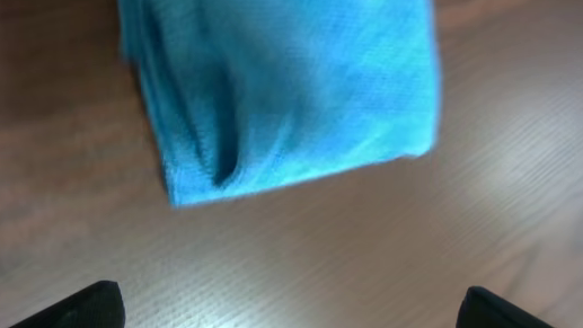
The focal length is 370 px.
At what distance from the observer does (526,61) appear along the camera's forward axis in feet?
0.901

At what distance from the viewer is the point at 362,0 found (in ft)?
0.528

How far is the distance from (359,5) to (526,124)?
7.69 inches

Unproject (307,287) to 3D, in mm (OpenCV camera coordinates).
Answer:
(9, 72, 209)

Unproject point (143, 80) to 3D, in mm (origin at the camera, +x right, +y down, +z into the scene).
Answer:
(-61, -34, 151)

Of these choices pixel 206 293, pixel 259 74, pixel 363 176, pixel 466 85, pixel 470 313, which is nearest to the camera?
pixel 470 313

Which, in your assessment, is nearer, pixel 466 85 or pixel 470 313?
pixel 470 313

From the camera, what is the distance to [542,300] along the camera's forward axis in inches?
12.00

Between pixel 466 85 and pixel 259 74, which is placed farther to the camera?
pixel 466 85

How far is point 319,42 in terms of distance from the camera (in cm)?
15.3

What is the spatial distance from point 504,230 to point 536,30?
0.500ft

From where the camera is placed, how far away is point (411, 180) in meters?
0.236

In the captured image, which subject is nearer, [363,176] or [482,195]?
[363,176]

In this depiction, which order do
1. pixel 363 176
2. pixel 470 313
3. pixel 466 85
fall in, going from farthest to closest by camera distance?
pixel 466 85
pixel 363 176
pixel 470 313

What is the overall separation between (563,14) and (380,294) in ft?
0.856

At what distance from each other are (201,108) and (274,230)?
0.084 m

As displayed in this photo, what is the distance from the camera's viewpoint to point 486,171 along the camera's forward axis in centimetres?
26.5

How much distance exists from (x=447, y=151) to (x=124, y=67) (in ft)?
0.660

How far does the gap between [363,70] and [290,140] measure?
47 mm

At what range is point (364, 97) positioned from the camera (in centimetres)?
16.6

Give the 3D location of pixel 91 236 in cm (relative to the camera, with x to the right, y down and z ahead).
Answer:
(-9.0, 3.2, 16.2)

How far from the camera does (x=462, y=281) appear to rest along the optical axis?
263 mm

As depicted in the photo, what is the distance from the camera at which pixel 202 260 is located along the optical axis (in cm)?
18.3
